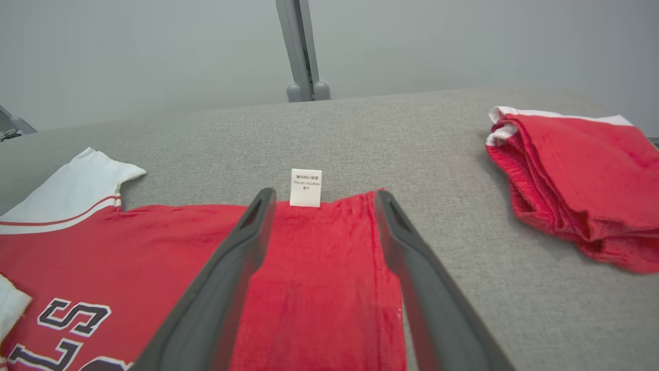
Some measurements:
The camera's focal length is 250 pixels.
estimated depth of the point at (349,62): 598 mm
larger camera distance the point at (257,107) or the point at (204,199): the point at (257,107)
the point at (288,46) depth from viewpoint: 580 mm
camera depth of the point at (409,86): 627 mm
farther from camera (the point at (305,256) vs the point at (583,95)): the point at (583,95)
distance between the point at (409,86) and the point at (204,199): 558 mm
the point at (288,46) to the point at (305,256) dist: 538 mm
